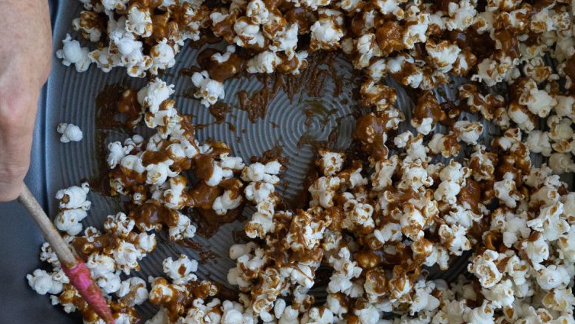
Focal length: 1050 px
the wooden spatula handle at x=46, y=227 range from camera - 59 centimeters
